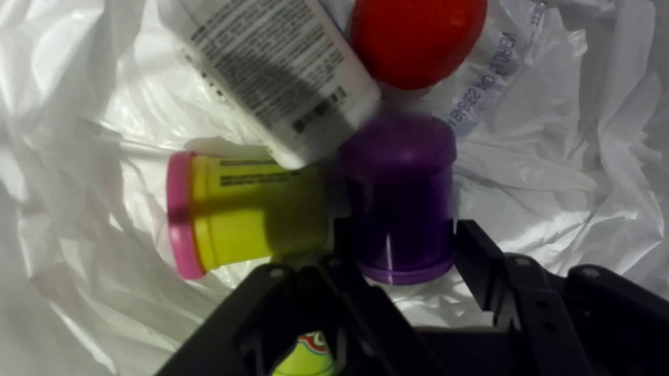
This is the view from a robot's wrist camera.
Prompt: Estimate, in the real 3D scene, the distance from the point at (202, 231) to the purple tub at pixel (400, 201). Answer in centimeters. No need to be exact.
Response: 7 centimeters

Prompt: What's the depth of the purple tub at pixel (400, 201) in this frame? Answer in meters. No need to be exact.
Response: 0.14 meters

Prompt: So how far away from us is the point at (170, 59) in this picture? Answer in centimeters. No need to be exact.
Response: 14 centimeters

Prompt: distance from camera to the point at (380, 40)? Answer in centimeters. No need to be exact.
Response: 12 centimeters

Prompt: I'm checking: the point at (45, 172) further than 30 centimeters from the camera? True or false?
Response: false

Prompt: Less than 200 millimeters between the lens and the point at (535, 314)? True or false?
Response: true

